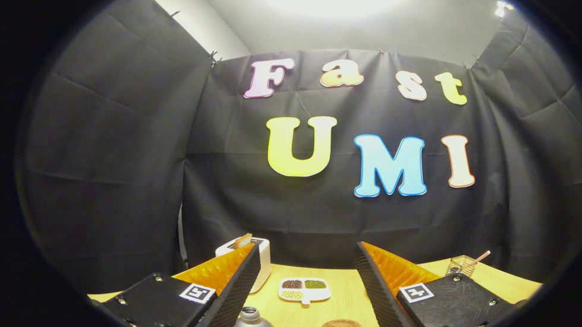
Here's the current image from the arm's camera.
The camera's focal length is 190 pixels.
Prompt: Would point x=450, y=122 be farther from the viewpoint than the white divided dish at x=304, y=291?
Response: yes

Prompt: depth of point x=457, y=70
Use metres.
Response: 0.803 metres

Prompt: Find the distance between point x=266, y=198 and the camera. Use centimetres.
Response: 80.9 centimetres

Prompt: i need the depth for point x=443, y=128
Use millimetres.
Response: 737 millimetres

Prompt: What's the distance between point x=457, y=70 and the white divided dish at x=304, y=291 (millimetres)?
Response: 1657 millimetres

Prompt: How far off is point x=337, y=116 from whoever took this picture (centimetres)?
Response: 85.7 centimetres

